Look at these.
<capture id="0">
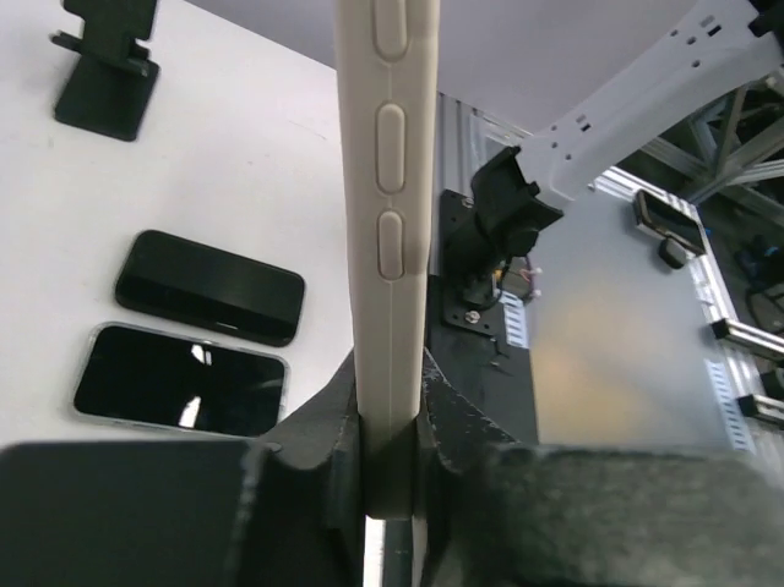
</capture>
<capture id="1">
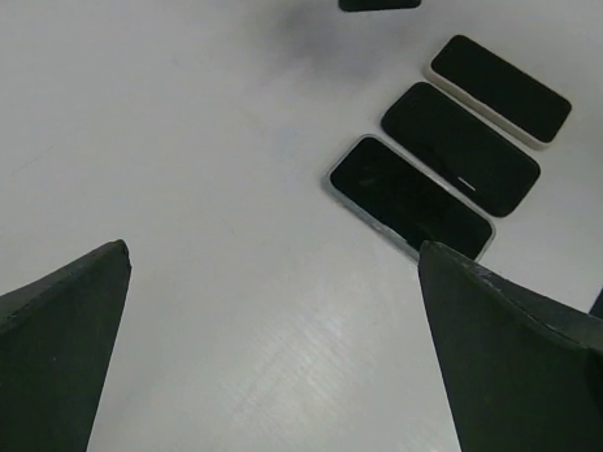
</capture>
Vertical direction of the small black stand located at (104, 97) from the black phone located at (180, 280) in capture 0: up
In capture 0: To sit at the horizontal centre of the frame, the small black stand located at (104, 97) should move right.
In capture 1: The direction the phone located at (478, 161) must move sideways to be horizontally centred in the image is left.
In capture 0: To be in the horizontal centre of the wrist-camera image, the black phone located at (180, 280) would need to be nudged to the right.
